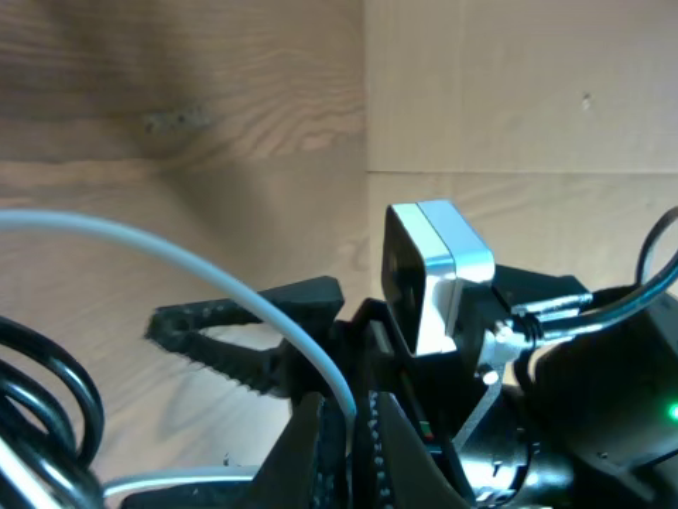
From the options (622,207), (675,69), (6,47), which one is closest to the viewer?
(6,47)

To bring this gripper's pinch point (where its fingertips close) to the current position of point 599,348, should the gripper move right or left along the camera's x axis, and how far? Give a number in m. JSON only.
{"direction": "right", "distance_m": 0.097}

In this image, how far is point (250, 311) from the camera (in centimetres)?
18.5

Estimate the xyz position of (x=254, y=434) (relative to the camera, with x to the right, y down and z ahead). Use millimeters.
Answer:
(-100, 213, 545)

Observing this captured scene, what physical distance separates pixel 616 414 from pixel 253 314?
142 millimetres

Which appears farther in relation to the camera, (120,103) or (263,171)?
(263,171)

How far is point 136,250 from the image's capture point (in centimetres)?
35.5

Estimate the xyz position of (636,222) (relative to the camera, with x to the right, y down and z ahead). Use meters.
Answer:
(0.487, -0.052, 0.734)

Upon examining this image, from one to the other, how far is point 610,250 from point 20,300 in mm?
809

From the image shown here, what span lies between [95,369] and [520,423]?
284mm

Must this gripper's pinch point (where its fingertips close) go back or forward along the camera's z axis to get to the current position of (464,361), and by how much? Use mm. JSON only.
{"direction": "forward", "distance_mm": 55}

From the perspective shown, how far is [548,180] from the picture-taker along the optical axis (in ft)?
2.51

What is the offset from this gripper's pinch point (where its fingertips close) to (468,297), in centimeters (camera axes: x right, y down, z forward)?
(3.8, -2.1, 4.3)

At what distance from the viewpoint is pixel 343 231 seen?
2.542 feet

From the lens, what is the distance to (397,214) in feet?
0.51

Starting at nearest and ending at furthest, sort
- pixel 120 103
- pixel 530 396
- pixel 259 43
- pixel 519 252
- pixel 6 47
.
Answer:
pixel 530 396
pixel 6 47
pixel 120 103
pixel 259 43
pixel 519 252

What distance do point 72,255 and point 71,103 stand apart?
98 mm

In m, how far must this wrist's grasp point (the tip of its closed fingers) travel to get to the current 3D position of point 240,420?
0.46

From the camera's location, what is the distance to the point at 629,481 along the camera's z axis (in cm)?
17.2

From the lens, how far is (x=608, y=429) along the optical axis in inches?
6.58

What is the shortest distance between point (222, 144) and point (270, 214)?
11.8 cm

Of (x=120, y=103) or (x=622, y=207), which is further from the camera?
(x=622, y=207)

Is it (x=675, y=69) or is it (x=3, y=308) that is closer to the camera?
(x=3, y=308)

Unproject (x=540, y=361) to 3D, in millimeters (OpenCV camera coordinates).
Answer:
(85, 45, 191)

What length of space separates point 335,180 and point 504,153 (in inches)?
11.78

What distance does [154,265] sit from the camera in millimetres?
374

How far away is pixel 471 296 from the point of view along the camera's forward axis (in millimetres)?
138
